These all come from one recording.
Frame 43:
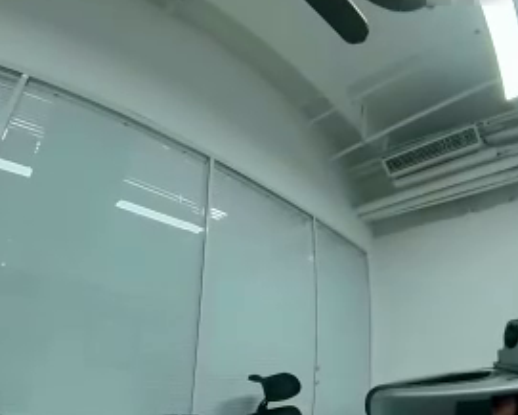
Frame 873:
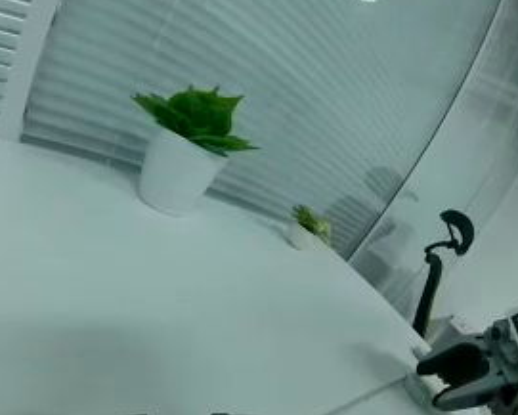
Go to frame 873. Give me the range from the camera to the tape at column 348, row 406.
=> 0.25 m.
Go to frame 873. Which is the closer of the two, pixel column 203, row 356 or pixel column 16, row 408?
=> Pixel column 16, row 408.
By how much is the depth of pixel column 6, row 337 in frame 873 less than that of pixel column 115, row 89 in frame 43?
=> 1.40 m.
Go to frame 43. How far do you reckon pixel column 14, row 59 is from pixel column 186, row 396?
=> 1.93 m.
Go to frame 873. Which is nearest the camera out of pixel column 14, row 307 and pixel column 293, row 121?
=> Pixel column 14, row 307.
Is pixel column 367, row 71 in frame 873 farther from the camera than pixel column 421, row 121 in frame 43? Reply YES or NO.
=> NO.
